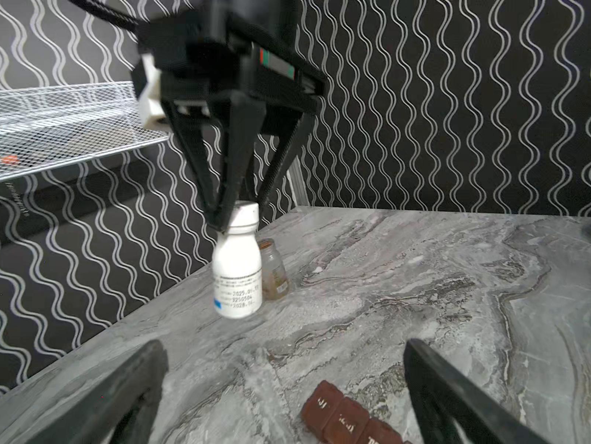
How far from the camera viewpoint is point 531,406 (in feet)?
0.770

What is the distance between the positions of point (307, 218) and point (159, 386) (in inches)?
27.01

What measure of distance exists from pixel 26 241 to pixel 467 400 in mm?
665

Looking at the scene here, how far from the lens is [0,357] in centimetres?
42.7

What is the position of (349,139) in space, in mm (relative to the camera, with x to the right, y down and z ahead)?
(156, -229, 724)

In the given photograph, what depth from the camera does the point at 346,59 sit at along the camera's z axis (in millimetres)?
628

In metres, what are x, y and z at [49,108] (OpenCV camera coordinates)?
(-0.452, -0.194, 0.426)

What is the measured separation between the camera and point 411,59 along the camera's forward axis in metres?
0.539

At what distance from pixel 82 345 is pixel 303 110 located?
0.597 meters

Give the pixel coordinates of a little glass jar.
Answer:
(274, 269)

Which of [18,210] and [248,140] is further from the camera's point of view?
[18,210]

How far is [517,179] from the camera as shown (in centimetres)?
52.1

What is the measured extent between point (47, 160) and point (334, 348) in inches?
19.42

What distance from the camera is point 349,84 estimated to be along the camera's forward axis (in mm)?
652

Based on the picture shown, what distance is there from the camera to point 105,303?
1.749 feet

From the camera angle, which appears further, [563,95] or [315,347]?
[563,95]

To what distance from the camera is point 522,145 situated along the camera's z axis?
0.490 meters

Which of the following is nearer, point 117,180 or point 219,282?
point 219,282
